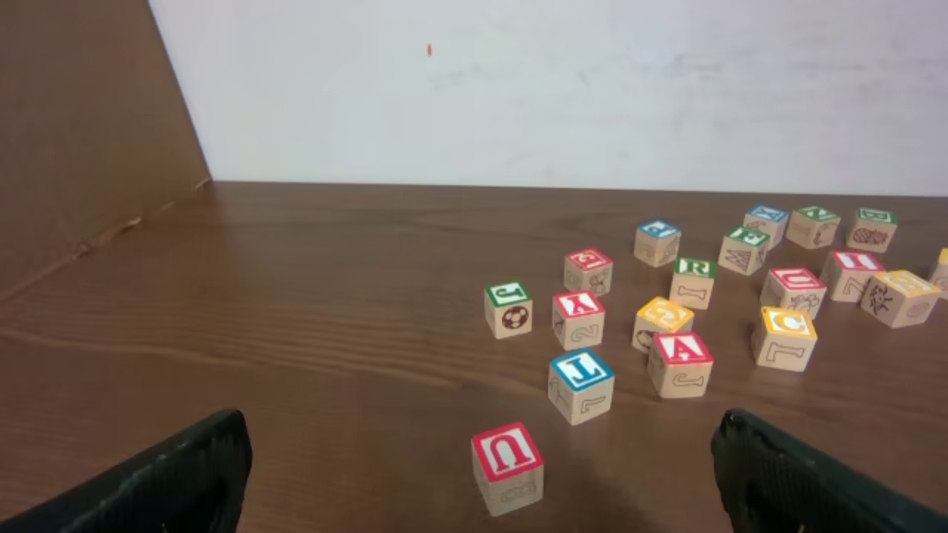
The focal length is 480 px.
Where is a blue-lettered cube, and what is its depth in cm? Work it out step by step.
Pixel: (656, 236)
Edge pixels: (651, 265), (661, 221)
Span in pixels = √((661 − 651)² + (265 − 221)²) = 45 px
Physical span ≈ 4.4 cm
Distance = focal length × physical span / span in pixels = 480 × 4.4 / 45 = 46.9 cm
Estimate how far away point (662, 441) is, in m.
0.283
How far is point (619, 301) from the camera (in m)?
0.403
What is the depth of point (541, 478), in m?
0.247
